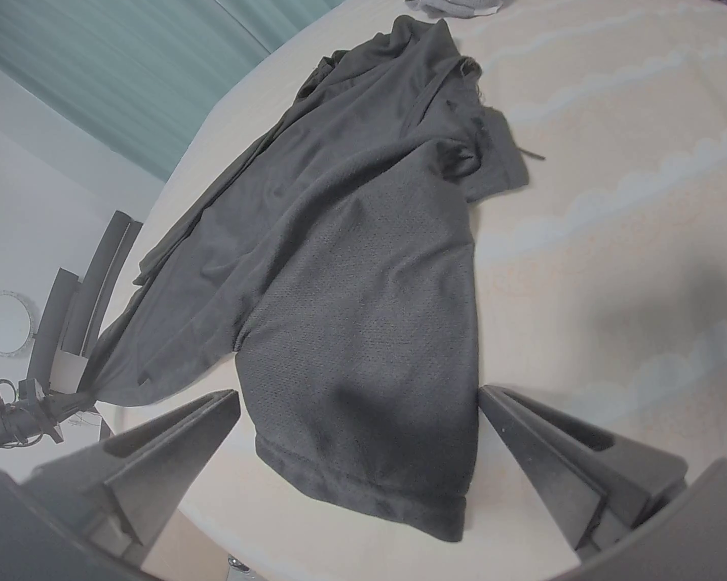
| closest to lens, point [497, 396] or point [164, 282] | Point [497, 396] |
| sensor-to-point [570, 148] distance | 0.105 m |
| estimated depth of point [201, 73] | 1.125 m |
| distance from camera to point [244, 166] | 0.309 m |
| camera-to-point [278, 387] distance | 0.130 m |
